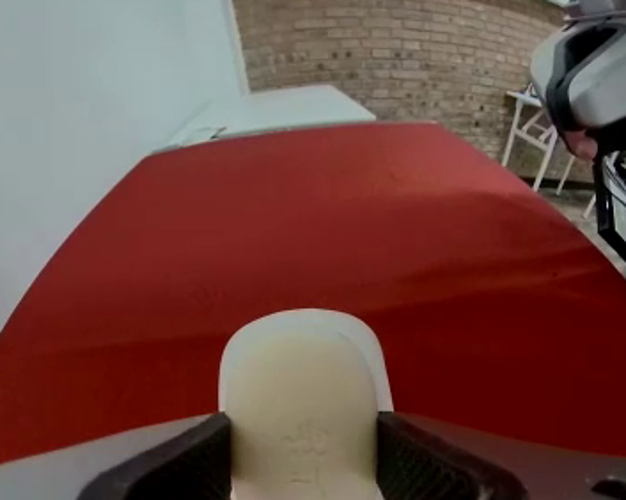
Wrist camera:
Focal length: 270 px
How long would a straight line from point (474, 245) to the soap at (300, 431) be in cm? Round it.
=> 29 centimetres
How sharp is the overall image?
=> Slightly soft and blurry
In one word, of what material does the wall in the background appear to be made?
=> Brick
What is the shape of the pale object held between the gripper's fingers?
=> It is oblong with a rounded end.
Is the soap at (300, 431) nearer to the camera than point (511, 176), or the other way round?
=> The soap at (300, 431)
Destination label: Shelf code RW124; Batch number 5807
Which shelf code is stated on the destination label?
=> The shelf code stated on the label is RW124.
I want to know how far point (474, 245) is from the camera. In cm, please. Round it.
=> 28 centimetres
